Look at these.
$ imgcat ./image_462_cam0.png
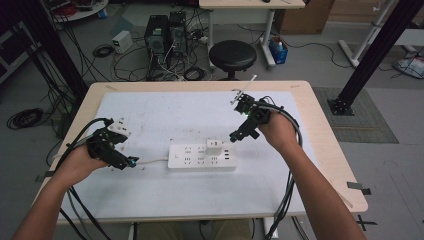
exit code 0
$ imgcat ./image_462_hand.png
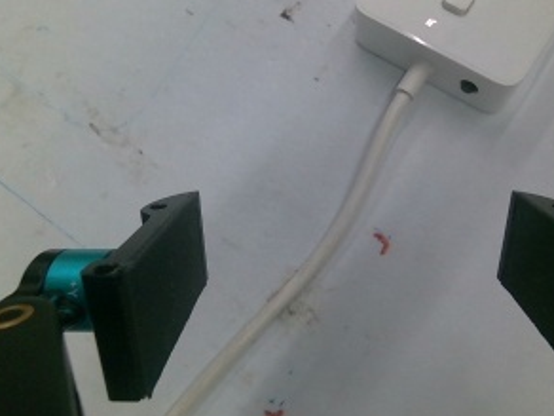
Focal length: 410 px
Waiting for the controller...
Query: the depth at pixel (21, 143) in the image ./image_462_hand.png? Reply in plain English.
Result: Depth: 25.1 centimetres.
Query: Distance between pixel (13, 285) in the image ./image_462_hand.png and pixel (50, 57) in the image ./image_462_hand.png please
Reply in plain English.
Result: Somewhere around 13.4 centimetres.
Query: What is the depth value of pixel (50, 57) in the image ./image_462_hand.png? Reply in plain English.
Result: 25.9 centimetres from the camera.
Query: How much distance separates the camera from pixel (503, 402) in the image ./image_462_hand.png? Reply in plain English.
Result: Depth: 16.9 centimetres.
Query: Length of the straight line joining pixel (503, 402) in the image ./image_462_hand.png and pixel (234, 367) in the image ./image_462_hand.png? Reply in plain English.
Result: About 12.3 centimetres, straight-line.
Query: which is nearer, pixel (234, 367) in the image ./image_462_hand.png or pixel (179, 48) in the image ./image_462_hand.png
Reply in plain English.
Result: It's pixel (234, 367) in the image ./image_462_hand.png.
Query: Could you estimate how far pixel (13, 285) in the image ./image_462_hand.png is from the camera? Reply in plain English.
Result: 23.4 centimetres or so.
